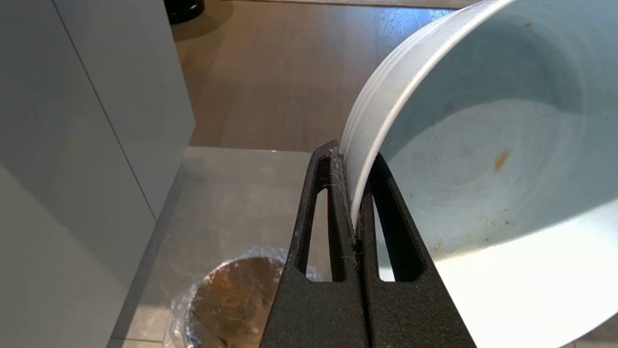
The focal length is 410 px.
Query: Which object lies further away from the lens, the surface at x=410, y=4 or the surface at x=203, y=76?
Result: the surface at x=410, y=4
Query: Where along the depth axis is the surface at x=145, y=293, counting from the camera? Roughly is fine.
Result: 3 feet
Query: I want the depth gap: how far behind the surface at x=55, y=287 is the surface at x=219, y=35? Roughly is fine.
Result: 4 feet
